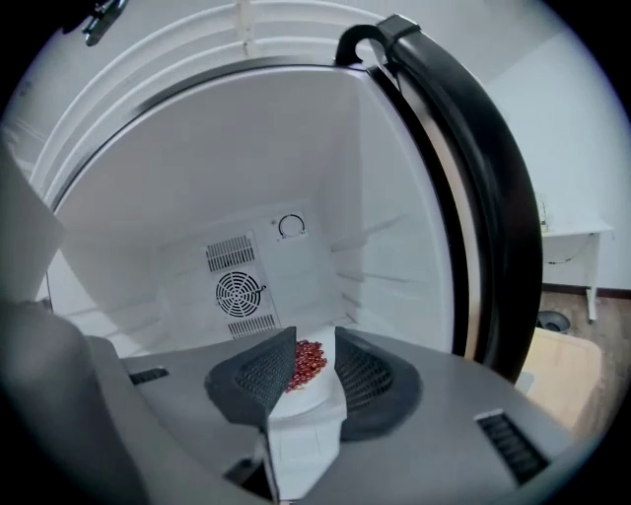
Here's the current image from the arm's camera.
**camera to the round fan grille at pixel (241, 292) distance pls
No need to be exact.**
24 centimetres

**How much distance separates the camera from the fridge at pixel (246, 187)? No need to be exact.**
17 centimetres

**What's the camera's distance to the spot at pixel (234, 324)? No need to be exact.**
24 centimetres

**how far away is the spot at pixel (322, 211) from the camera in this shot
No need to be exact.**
22 centimetres

